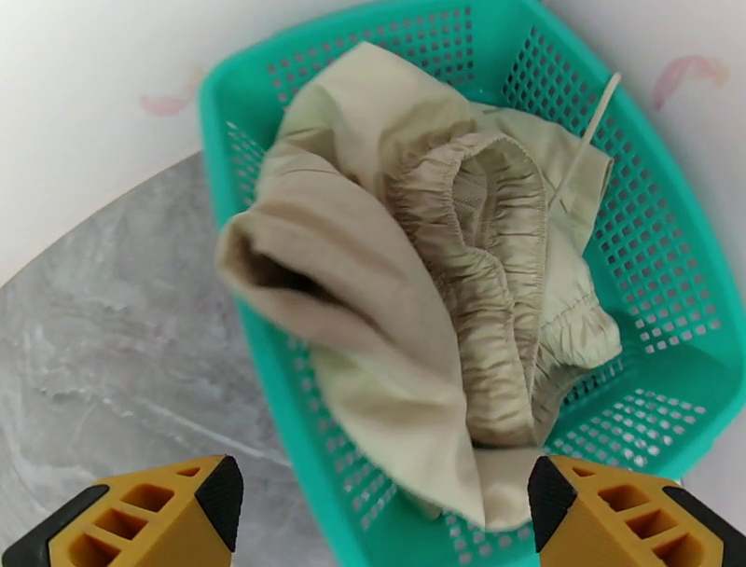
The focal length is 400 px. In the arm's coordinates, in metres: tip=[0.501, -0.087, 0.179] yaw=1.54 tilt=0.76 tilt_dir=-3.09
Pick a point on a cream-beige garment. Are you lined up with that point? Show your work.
Cream-beige garment: at (421, 280)
Where the gripper would land if it went straight down: (403, 448)
Offset right in the picture ≈ 0.009 m
Offset up in the picture ≈ 0.074 m
Picture right, in the arm's axes = (cos(yaw), sin(yaw)) = (cos(1.54), sin(1.54)) = (0.031, 1.000)
Picture up, in the arm's axes = (-sin(yaw), cos(yaw)) = (-1.000, 0.031)
Move = offset right · picture right + offset up · picture up = 0.009 · (0.031, 1.000) + 0.074 · (-1.000, 0.031) = (-0.074, 0.011) m
Target = tip + move = (0.501, -0.087) + (-0.074, 0.011) = (0.427, -0.076) m
Distance to move = √((-0.074)² + 0.011²) = 0.075 m
Lined up (within 0.02 m)? 0.075 ≥ 0.02, so no
